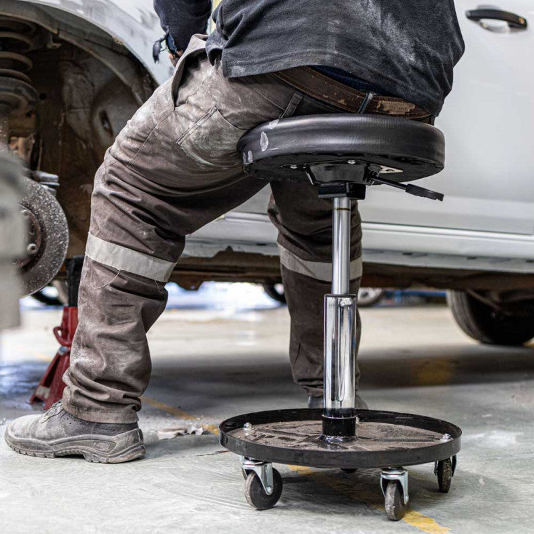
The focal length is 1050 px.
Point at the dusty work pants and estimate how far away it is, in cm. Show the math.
Position in the image: (175, 205)
Endpoints: (97, 421), (268, 74)
Size in the image = √((268 − 97)² + (421 − 74)²) = 387 px
Actual size ≈ 73.2 cm
Distance = focal length × actual size ÷ size in the image = 1050 × 73.2 ÷ 387 = 198.6 cm
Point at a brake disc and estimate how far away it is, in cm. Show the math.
Position in the image: (41, 236)
Endpoints: (40, 288), (41, 185)
Size in the image = √((41 − 40)² + (288 − 185)²) = 103 px
Actual size ≈ 21.9 cm
Distance = focal length × actual size ÷ size in the image = 1050 × 21.9 ÷ 103 = 223.3 cm
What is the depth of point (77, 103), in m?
2.61
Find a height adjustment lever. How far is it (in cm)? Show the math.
Position in the image: (409, 188)
Endpoints: (368, 177), (444, 197)
Size in the image = √((444 − 368)² + (197 − 177)²) = 79 px
Actual size ≈ 13.6 cm
Distance = focal length × actual size ÷ size in the image = 1050 × 13.6 ÷ 79 = 180.8 cm
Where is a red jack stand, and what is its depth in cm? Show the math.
Position in the image: (64, 339)
Endpoints: (47, 408), (81, 256)
Size in the image = √((81 − 47)² + (408 − 256)²) = 156 px
Actual size ≈ 38.5 cm
Distance = focal length × actual size ÷ size in the image = 1050 × 38.5 ÷ 156 = 259.1 cm
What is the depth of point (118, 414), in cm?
199.6
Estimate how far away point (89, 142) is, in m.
2.68
